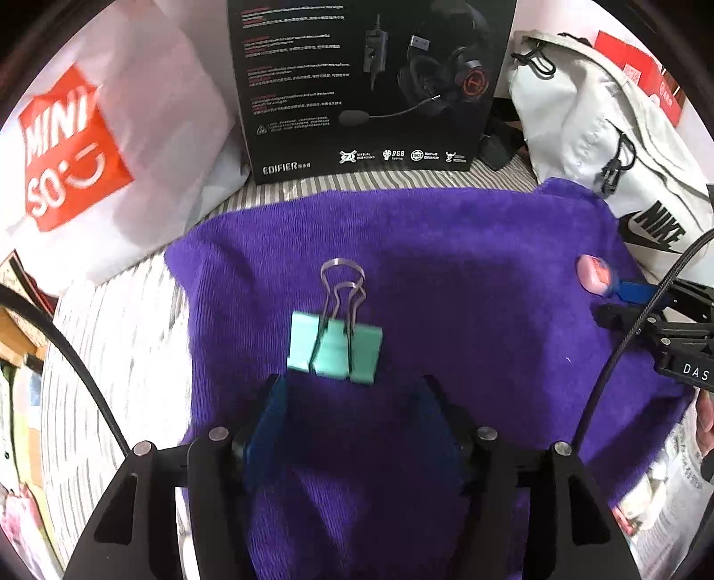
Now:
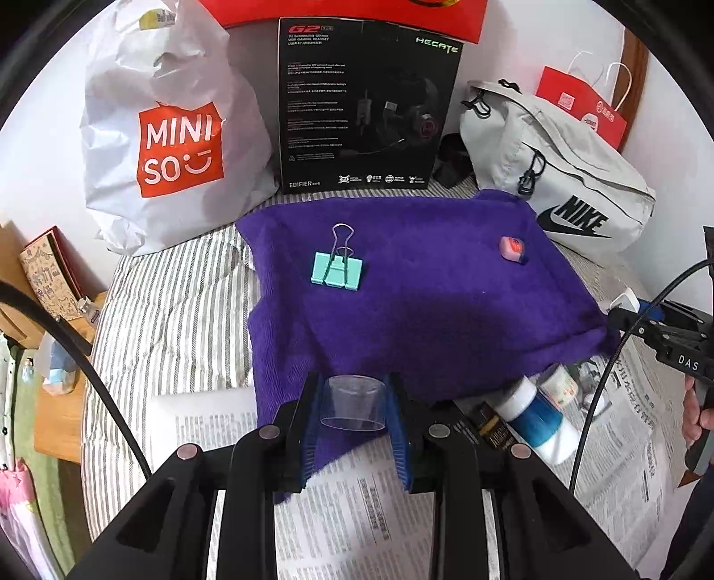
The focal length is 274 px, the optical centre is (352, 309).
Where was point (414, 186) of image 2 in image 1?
[453, 167]
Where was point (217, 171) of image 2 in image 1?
[119, 174]
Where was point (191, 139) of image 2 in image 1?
[64, 136]
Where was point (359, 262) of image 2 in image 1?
[377, 333]
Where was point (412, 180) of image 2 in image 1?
[449, 157]
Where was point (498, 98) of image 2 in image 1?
[568, 55]
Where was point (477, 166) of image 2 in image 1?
[535, 143]
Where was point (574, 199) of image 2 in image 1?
[657, 205]
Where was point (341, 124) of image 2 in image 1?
[338, 70]
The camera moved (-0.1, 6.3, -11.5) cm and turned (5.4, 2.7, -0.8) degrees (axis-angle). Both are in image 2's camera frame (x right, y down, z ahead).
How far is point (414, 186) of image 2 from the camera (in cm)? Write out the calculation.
Same point in image 1: (453, 167)
Lens distortion: too large to triangulate
Depth by eye: about 36.3 cm
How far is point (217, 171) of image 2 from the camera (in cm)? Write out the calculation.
Same point in image 1: (119, 174)
Lens distortion: too large to triangulate
Depth by eye: about 20.7 cm
